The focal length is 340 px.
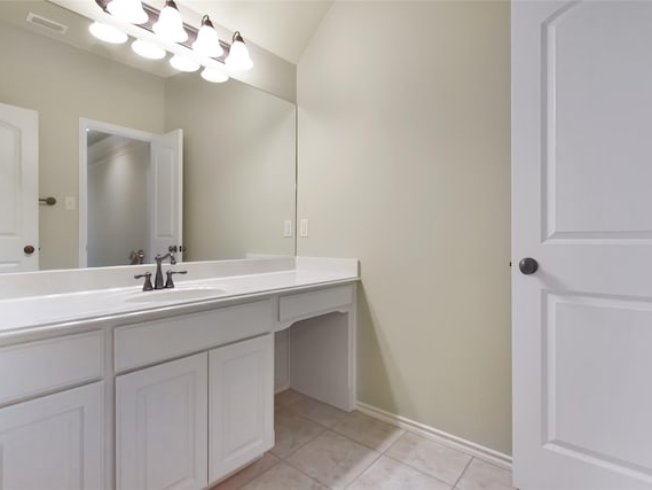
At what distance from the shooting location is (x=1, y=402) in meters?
0.82

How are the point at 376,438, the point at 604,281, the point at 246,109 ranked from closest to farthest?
1. the point at 604,281
2. the point at 376,438
3. the point at 246,109

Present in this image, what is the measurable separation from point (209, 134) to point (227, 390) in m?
1.30

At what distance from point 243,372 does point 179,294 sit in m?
0.43

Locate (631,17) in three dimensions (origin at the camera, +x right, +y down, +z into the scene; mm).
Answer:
(957, -710, 1060)

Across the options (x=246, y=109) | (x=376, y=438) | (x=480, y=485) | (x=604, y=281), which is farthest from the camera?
(x=246, y=109)

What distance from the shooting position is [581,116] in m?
1.14

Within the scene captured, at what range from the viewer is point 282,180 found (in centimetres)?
219

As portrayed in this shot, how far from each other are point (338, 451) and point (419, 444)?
398 millimetres

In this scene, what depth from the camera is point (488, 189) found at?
1.48 m

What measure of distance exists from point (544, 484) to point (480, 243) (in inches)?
36.3

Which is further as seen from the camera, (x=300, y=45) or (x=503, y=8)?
(x=300, y=45)

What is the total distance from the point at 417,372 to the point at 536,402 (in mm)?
579

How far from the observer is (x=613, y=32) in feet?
3.57

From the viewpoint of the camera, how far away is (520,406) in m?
1.28

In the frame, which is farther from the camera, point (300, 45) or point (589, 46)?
point (300, 45)

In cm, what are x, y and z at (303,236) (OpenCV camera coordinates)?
(-15, -5, 220)

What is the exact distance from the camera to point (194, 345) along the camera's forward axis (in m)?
1.18

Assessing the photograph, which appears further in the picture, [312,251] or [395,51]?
[312,251]

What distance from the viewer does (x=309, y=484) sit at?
1.37 m

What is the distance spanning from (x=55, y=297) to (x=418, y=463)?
1624mm

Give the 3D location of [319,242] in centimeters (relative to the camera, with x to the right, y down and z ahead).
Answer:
(-4, -1, 212)

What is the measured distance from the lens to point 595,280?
3.70 feet
